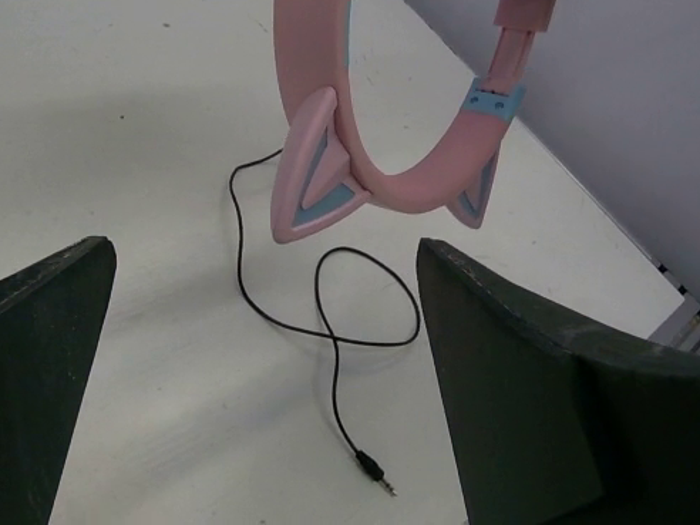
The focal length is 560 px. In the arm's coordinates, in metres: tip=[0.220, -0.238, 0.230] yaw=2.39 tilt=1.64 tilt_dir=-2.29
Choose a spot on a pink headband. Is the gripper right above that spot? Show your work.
Pink headband: at (315, 27)
Spot straight below the gripper: (109, 477)
Offset right in the image ≈ 0.004 m
Offset up in the image ≈ 0.069 m
Image right, in the arm's axes = (cos(yaw), sin(yaw)) = (cos(2.39), sin(2.39)) = (-0.731, 0.683)
Image up, in the arm's axes = (-sin(yaw), cos(yaw)) = (-0.683, -0.731)
Move = offset right * image right + offset up * image up = 0.004 * (-0.731, 0.683) + 0.069 * (-0.683, -0.731) = (-0.050, -0.048) m
Goal = tip + move = (0.220, -0.238) + (-0.050, -0.048) = (0.170, -0.286) m
Length of the move = sqrt((-0.050)^2 + (-0.048)^2) = 0.069 m
Lined up (within 0.02 m)? 0.069 >= 0.02, so no
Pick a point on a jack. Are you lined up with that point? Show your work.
Jack: at (374, 468)
Spot straight below the gripper: (109, 477)
Offset right in the image ≈ 0.158 m
Offset up in the image ≈ 0.022 m
Image right, in the arm's axes = (cos(yaw), sin(yaw)) = (cos(2.39), sin(2.39)) = (-0.731, 0.683)
Image up, in the arm's axes = (-sin(yaw), cos(yaw)) = (-0.683, -0.731)
Move = offset right * image right + offset up * image up = 0.158 * (-0.731, 0.683) + 0.022 * (-0.683, -0.731) = (-0.131, 0.092) m
Goal = tip + move = (0.220, -0.238) + (-0.131, 0.092) = (0.089, -0.146) m
Length of the move = sqrt((-0.131)^2 + 0.092^2) = 0.160 m
Lined up (within 0.02 m)? 0.160 >= 0.02, so no
